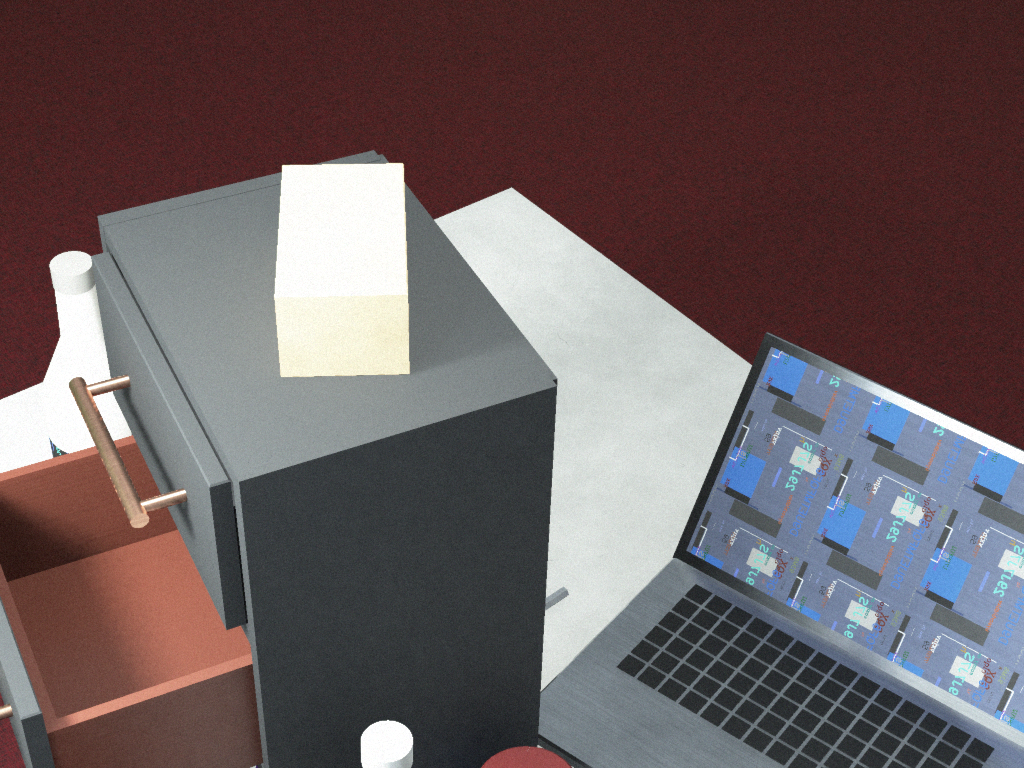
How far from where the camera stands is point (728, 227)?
3014 millimetres

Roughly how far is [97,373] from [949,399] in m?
1.711

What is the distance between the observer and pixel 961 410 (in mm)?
2658

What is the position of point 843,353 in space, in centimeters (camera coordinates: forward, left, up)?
(275.6, -52.4, 4.8)

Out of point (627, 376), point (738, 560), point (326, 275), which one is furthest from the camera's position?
point (627, 376)

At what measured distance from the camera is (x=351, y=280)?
3.138ft

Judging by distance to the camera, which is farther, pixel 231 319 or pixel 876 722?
pixel 876 722

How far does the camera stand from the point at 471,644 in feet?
3.573

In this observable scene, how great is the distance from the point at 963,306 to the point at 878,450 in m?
1.594

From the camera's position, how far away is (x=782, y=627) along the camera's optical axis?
1373mm

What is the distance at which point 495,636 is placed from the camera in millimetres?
1095

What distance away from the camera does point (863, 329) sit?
280.5cm

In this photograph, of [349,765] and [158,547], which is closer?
[349,765]

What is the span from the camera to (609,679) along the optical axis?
132.9cm

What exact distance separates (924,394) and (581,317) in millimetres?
1149

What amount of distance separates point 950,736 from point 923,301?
5.443ft

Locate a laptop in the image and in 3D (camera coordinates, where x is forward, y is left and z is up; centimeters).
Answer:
(820, 596), at (136.6, -24.2, -16.7)

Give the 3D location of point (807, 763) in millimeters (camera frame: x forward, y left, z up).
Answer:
(1271, -216, -277)
